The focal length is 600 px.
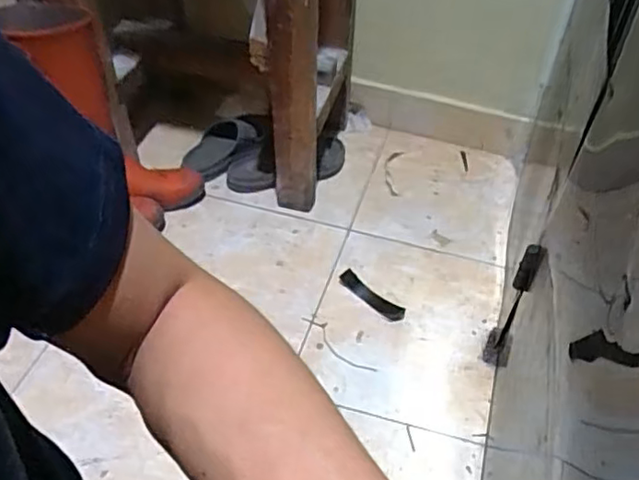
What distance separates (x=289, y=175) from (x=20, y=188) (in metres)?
1.019

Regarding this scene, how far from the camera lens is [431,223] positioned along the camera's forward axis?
4.169 feet

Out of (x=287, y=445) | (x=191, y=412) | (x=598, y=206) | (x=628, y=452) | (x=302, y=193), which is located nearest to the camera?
(x=287, y=445)

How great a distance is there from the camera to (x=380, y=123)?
1.554 m

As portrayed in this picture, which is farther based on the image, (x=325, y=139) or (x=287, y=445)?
(x=325, y=139)

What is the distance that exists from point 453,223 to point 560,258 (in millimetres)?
229

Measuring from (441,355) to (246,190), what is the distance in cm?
57.3

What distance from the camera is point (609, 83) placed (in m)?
0.634

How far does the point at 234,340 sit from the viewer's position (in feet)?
0.928

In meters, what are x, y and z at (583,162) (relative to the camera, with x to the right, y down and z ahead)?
(0.489, -0.143, 1.097)

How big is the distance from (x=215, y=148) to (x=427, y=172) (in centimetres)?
48.3

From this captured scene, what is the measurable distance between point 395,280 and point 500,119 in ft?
1.670

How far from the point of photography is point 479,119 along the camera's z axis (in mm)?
1434

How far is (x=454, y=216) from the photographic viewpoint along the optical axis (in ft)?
4.229

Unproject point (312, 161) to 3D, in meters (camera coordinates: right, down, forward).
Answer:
(-0.011, -0.149, 1.188)

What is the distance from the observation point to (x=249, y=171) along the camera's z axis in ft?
4.419

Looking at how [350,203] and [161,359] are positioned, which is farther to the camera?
[350,203]

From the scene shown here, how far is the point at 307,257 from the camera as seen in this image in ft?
3.934

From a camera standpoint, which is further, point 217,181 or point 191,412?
point 217,181

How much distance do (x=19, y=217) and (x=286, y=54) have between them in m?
0.851

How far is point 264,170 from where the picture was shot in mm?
1329

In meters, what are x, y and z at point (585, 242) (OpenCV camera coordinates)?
(0.519, 0.004, 1.142)

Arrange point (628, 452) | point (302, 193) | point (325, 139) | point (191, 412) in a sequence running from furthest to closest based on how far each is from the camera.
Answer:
point (325, 139), point (302, 193), point (628, 452), point (191, 412)
